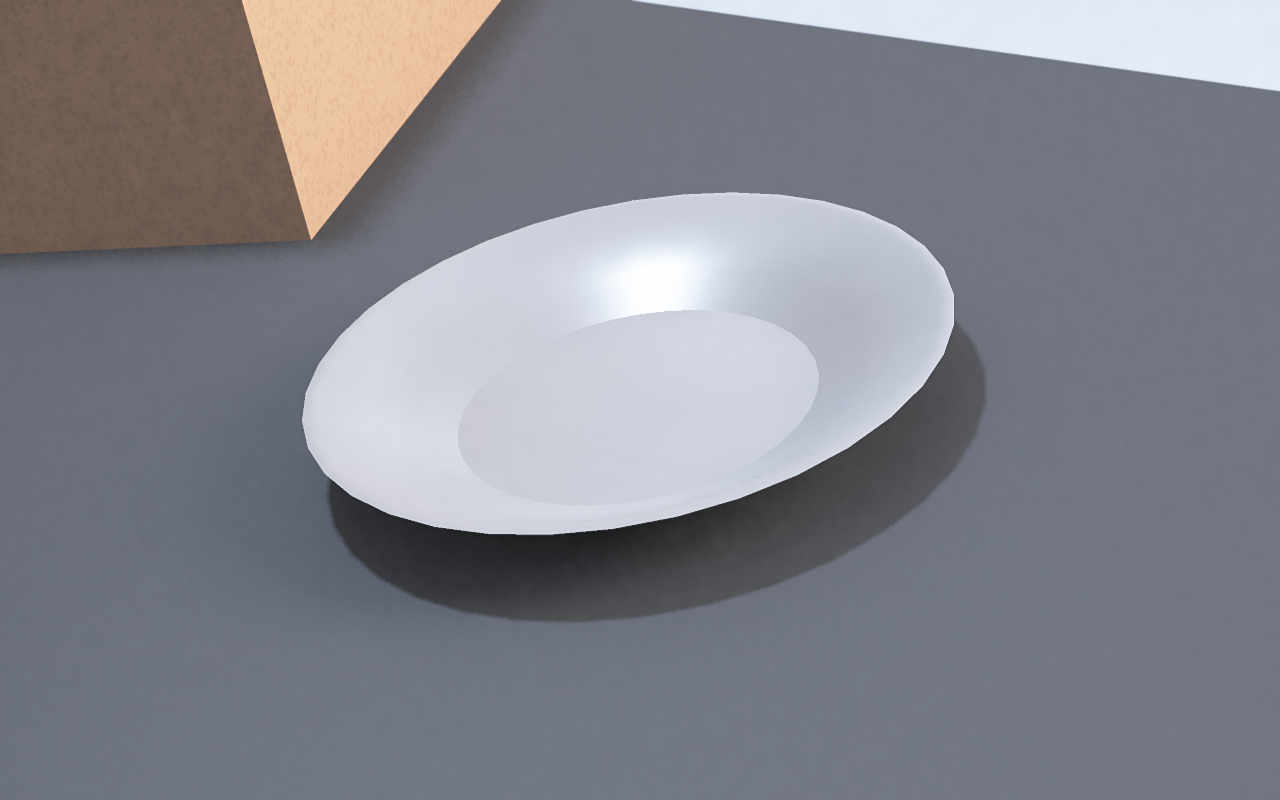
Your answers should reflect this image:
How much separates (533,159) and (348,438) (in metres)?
0.197

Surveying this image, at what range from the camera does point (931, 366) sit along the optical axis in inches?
21.81

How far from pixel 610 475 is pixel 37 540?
0.156 m

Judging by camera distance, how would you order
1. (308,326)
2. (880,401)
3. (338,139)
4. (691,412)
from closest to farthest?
(880,401) → (691,412) → (308,326) → (338,139)

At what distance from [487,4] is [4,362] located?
26.4 centimetres

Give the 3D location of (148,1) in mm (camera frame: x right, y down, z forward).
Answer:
(-150, -122, 703)

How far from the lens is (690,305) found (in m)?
0.639

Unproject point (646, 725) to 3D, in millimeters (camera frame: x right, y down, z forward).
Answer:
(1, 69, 491)

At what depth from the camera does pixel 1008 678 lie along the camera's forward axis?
482 mm

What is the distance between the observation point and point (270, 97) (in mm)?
710

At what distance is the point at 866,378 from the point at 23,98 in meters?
0.313

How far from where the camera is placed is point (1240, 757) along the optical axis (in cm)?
44.8

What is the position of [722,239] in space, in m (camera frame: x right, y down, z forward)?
(0.023, -0.045, 0.648)

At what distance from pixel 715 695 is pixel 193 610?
0.142 meters

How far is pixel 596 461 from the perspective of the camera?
1.899ft

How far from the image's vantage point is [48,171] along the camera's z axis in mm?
748

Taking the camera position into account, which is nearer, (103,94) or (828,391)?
(828,391)

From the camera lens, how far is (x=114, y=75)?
2.365 ft

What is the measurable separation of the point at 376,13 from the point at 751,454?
286mm

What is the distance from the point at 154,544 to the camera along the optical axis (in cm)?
59.2

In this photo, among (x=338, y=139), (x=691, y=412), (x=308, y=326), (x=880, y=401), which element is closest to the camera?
(x=880, y=401)

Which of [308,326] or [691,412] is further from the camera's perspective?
[308,326]
